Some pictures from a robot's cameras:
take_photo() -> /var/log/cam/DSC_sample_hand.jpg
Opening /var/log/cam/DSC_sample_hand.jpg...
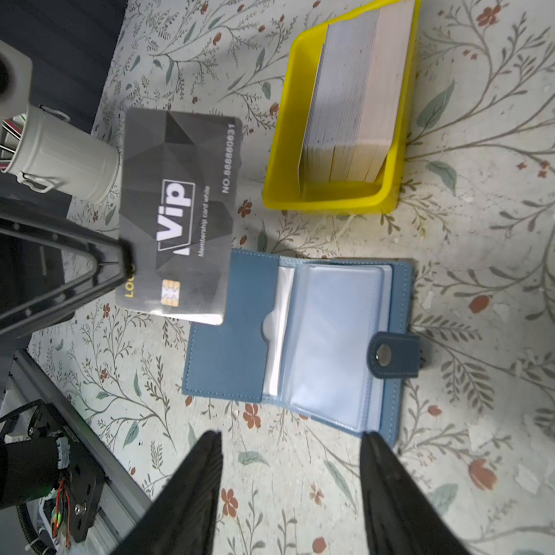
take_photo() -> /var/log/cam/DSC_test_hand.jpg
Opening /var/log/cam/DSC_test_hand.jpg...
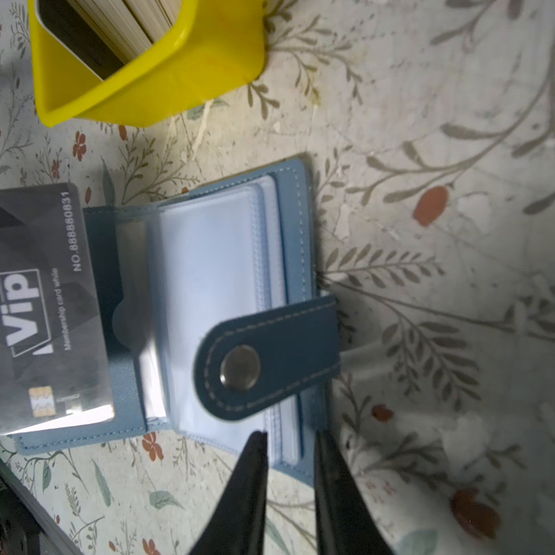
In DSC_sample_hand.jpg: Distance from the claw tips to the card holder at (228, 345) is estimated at 14 cm.
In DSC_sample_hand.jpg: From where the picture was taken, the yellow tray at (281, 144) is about 23 cm away.
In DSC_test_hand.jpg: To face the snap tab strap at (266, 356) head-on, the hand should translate 1 cm left and 4 cm up.
